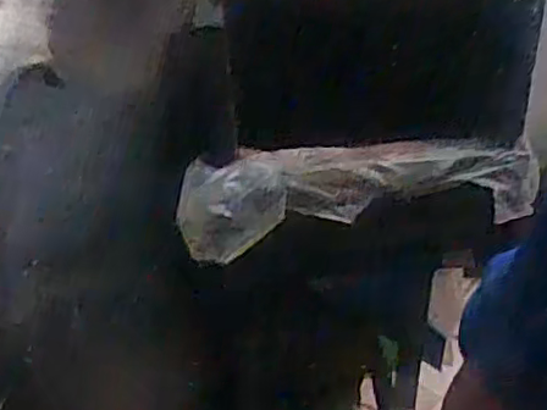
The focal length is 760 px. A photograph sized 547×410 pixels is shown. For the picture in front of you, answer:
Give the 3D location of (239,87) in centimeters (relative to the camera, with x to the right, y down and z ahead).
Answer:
(-4.6, -16.1, 104.4)

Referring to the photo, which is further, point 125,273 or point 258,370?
point 258,370

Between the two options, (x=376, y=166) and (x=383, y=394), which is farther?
(x=383, y=394)

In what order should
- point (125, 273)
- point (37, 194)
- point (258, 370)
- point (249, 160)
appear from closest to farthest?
1. point (249, 160)
2. point (37, 194)
3. point (125, 273)
4. point (258, 370)

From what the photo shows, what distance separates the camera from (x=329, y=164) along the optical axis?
0.883 metres

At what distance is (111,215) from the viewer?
3.789ft

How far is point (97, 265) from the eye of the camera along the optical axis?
1.171 meters

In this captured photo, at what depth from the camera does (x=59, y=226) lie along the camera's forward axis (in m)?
1.117

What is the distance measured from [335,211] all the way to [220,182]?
14.5 centimetres

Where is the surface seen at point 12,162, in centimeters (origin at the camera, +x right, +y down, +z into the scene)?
(-35.8, -5.8, 103.3)

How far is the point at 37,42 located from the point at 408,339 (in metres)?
0.804

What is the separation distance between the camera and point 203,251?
0.894 metres

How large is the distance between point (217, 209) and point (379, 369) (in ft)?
1.917

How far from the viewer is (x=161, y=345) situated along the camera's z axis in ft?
4.084

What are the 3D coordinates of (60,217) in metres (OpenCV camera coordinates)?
(-0.315, 0.019, 1.115)

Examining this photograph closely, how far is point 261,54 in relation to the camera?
3.221 feet

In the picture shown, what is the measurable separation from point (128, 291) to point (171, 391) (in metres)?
0.214

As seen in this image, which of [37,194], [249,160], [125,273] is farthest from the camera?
[125,273]

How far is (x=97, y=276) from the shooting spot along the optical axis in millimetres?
1176

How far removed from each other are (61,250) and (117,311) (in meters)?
0.142

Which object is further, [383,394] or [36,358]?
[383,394]

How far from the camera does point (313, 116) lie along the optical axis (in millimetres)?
1120

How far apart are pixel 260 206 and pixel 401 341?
509 millimetres
